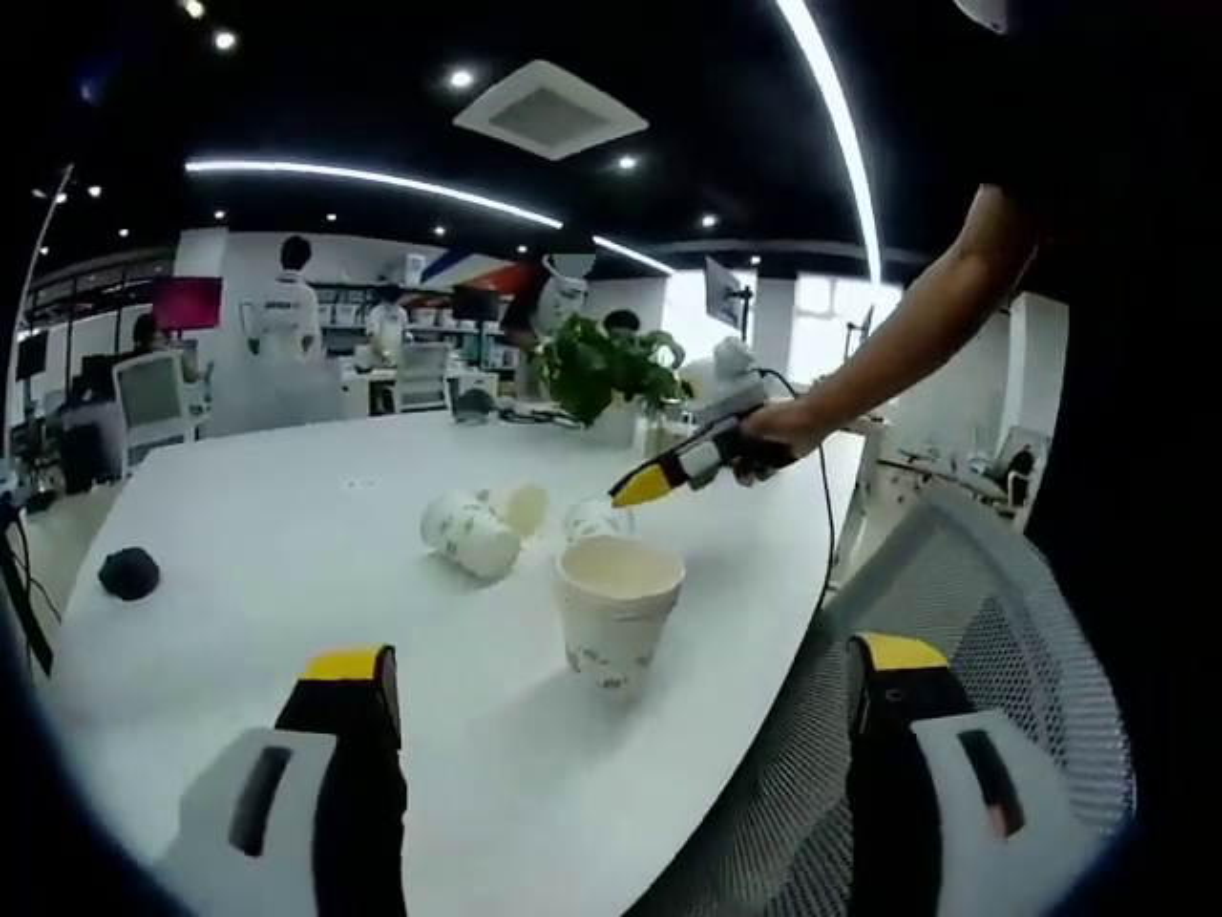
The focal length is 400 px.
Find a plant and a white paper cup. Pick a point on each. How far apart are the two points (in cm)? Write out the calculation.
Plant: pixel (592, 363), depth ≈ 84.6 cm
White paper cup: pixel (592, 597), depth ≈ 19.0 cm
Difference across the image ≈ 27.2 cm
Depth difference = 84.6 - 19.0 = 65.6 cm
Distance = √(difference across the image² + depth difference²) = √(27.2² + 65.6²) = 71.0 cm
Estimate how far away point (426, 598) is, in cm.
31.0
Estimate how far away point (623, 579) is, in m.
0.243
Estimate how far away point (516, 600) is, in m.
0.333
